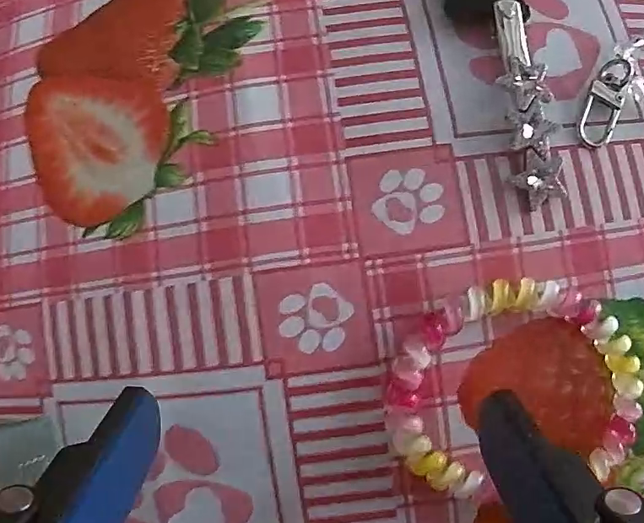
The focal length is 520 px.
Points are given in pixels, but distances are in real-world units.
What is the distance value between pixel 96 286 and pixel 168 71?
0.070 meters

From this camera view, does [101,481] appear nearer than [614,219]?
Yes

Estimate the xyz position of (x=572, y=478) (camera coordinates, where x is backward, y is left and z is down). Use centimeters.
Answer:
(-7.5, -4.2, 3.6)

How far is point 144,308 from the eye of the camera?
0.465 feet

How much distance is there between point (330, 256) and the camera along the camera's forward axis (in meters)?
0.140

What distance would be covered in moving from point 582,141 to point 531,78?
0.025m

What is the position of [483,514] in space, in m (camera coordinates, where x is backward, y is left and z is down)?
(-0.129, -0.045, 0.071)

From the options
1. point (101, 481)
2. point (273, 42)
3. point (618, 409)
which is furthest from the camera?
point (273, 42)

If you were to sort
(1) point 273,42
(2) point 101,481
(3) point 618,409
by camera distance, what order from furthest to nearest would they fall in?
(1) point 273,42
(3) point 618,409
(2) point 101,481

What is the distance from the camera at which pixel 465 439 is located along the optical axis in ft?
0.435

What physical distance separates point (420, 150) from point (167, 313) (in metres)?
0.084

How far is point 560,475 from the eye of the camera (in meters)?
0.076

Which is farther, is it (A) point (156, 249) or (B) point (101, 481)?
(A) point (156, 249)

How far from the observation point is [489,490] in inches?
5.09

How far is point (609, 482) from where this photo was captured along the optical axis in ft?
0.417

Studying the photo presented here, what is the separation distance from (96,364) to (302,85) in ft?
0.334

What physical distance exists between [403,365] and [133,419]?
0.068 meters

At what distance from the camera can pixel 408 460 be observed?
13.0 centimetres

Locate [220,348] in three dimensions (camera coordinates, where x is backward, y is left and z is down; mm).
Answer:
(-139, 28, 24)

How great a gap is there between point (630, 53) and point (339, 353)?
5.37 inches

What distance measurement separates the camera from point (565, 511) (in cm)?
6.8

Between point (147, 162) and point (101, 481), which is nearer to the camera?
point (101, 481)

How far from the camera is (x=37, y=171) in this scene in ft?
0.490
